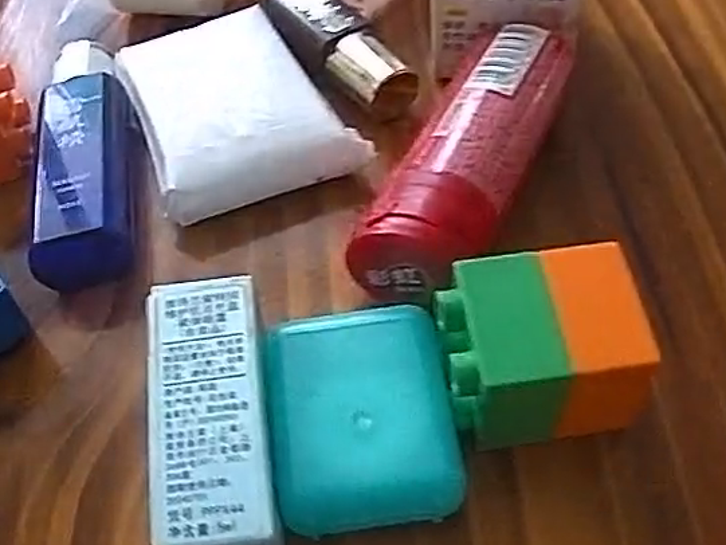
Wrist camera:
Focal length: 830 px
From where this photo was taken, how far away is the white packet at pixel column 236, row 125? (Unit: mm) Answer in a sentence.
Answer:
Looking through the camera, the white packet at pixel column 236, row 125 is about 221 millimeters away.
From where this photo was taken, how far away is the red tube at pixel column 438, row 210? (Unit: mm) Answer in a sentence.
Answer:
Looking through the camera, the red tube at pixel column 438, row 210 is about 183 millimeters away.
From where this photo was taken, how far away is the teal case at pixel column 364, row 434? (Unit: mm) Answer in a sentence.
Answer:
Looking through the camera, the teal case at pixel column 364, row 434 is about 174 millimeters away.
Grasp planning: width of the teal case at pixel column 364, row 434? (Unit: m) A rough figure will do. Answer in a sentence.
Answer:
Edge to edge, the teal case at pixel column 364, row 434 spans 0.04 meters.
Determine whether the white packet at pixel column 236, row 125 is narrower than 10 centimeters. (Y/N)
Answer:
Y
